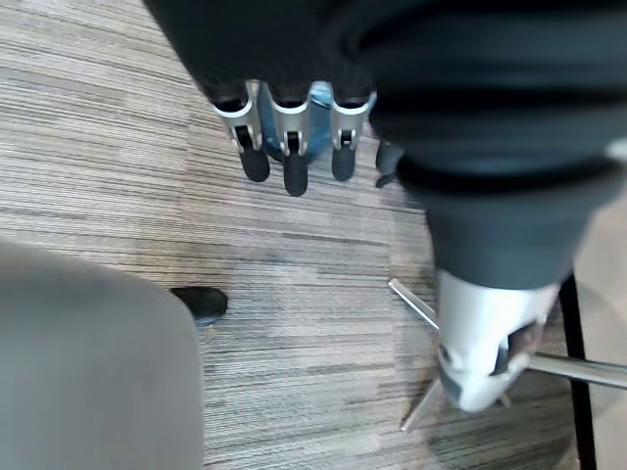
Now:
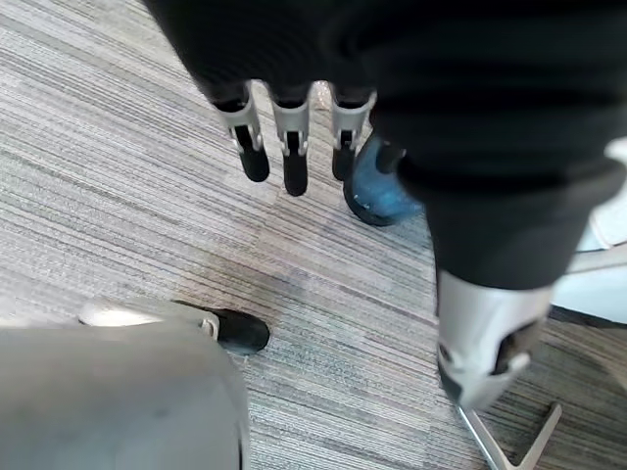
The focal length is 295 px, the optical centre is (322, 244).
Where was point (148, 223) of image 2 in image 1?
[51, 226]
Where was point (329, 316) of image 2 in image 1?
[280, 264]
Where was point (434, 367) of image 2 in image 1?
[384, 279]
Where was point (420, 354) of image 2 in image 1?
[369, 272]
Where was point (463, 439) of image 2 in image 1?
[422, 327]
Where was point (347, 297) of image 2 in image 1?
[291, 242]
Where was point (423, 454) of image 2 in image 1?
[393, 351]
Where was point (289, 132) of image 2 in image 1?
on the gripper
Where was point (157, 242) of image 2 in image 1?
[69, 243]
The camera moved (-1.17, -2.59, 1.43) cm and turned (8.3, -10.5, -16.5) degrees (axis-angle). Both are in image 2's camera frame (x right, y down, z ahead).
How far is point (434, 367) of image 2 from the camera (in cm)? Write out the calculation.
Same point in image 1: (384, 279)
Lens distortion: small
Corrected for the turn = (384, 279) rotated by (-8.3, 10.5, 16.5) degrees = (425, 352)
Shift in y = 352 − 367 = -15 px
Pixels from centre = 352 − 244 = 108 px
Depth = (focal length × move down − pixels from centre × move ahead) / shift = (295 × (-2.59) − 108 × 1.43) / (-15) = (-764.05 − 154.44) / (-15) = -918.49 / (-15) = 61.2 cm
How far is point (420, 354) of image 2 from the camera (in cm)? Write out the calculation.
Same point in image 1: (369, 272)
Lens distortion: small
Corrected for the turn = (369, 272) rotated by (-8.3, 10.5, 16.5) degrees = (411, 339)
Shift in y = 339 − 354 = -15 px
Pixels from centre = 339 − 244 = 95 px
Depth = (focal length × move down − pixels from centre × move ahead) / shift = (295 × (-2.59) − 95 × 1.43) / (-15) = (-764.05 − 135.85) / (-15) = -899.9 / (-15) = 60.0 cm
